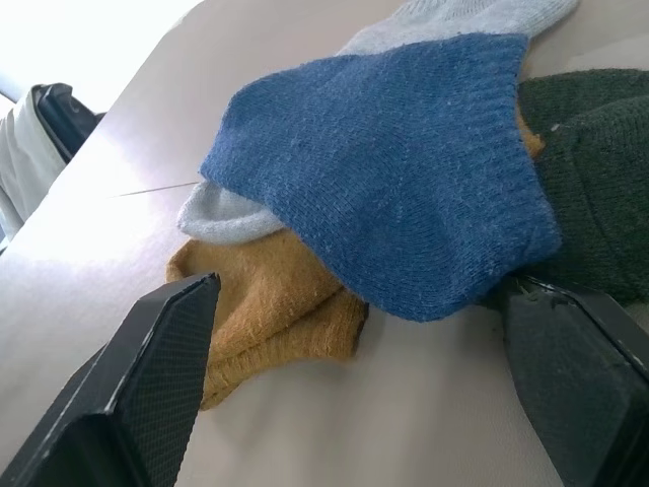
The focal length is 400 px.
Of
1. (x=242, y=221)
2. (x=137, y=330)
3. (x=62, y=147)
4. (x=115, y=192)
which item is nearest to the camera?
(x=137, y=330)

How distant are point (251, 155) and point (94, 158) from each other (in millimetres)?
435

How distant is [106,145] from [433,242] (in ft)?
1.67

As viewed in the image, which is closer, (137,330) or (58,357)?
(137,330)

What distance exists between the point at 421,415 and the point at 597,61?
0.375 feet

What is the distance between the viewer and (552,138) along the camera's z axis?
0.10 metres

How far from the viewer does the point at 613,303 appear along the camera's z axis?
68mm

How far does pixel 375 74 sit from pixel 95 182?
1.277 feet

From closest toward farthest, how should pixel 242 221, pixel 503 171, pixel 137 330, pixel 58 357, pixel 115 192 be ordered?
1. pixel 137 330
2. pixel 503 171
3. pixel 242 221
4. pixel 58 357
5. pixel 115 192

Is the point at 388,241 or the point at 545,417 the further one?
the point at 388,241

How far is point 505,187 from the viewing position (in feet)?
0.28

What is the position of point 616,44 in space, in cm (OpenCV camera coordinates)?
(8.8, -5.9, 11.7)

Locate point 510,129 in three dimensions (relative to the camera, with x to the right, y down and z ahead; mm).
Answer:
(46, -27, 95)

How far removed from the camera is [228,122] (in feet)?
0.59

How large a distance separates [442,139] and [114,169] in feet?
1.27

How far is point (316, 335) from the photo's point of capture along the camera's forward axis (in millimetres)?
120

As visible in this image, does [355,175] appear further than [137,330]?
Yes

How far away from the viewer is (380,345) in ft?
0.38

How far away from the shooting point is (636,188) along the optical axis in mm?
86

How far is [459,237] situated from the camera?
8.8 centimetres

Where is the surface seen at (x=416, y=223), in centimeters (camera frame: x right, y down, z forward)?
(2.4, -0.5, 9.7)

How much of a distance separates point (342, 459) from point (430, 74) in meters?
0.11

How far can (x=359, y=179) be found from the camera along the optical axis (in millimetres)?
109
